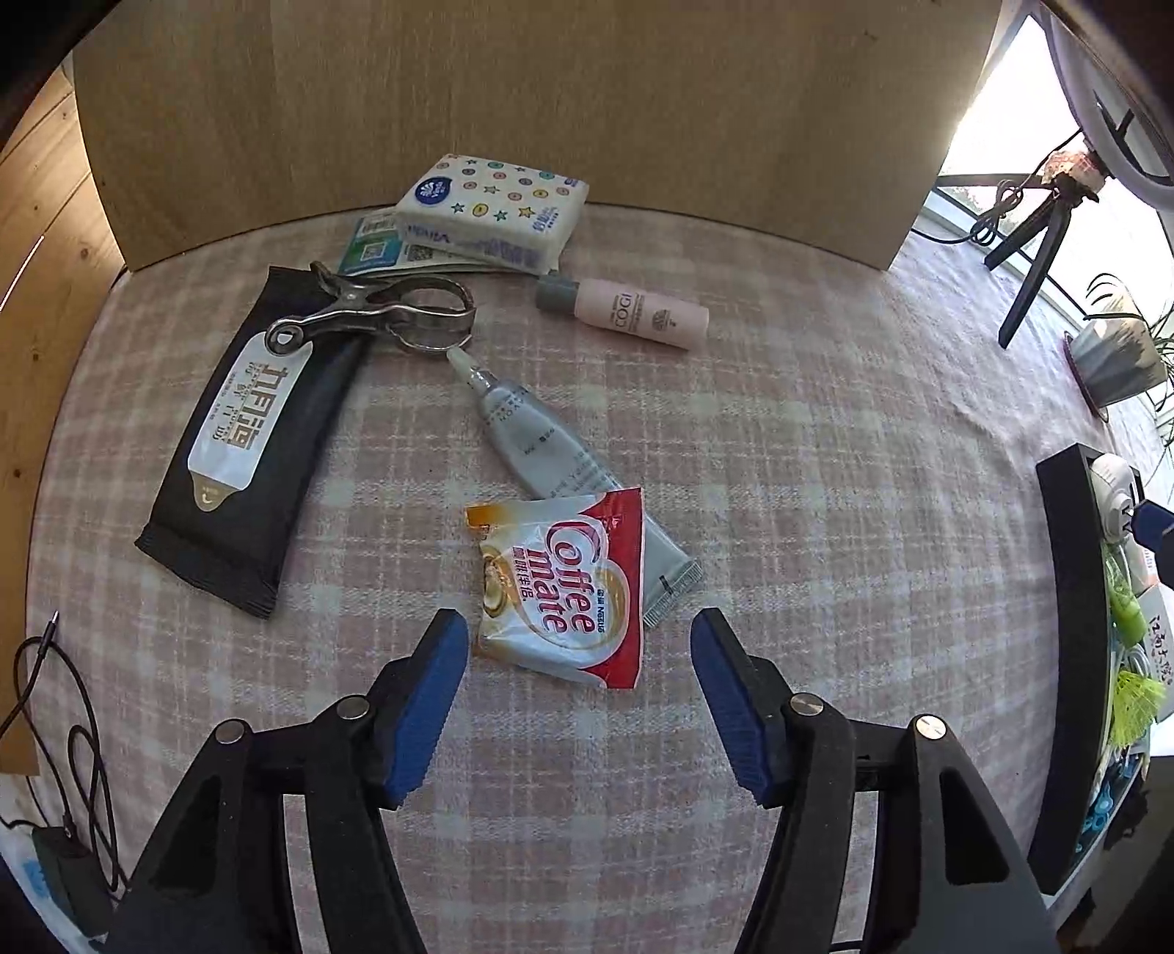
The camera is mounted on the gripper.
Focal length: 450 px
Query: To push the black wipes pack off the nearer of the photo's left and right edges, which side of it do I poke, left or right?
Result: right
Query: If the photo were rotated 90 degrees clockwise, which would be further left: the tissue packet seen at [492, 210] or the Coffee mate sachet seen at [562, 588]?
Result: the Coffee mate sachet
Query: To spot the black wipes pack near the beginning of an edge-to-edge sweep of the photo, should the sweep begin at the right or left edge?
Result: left
Query: After the wrist spins the camera half a turn around its viewing axis, where would the metal clip be relative to the Coffee mate sachet seen at [562, 588]: left or right?
Result: right
Query: If the arm slides the Coffee mate sachet seen at [562, 588] to the right in the image, does that move it away from or toward the metal clip?
Result: away from
